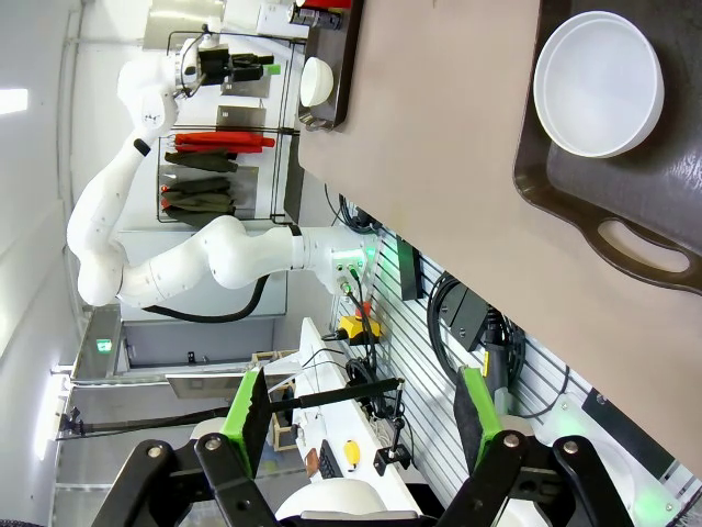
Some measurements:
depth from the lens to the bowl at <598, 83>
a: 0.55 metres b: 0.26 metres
b
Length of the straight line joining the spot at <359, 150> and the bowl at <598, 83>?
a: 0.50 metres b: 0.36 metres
a
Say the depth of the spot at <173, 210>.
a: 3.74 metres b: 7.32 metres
a
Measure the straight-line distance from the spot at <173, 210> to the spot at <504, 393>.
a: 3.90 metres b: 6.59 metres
a
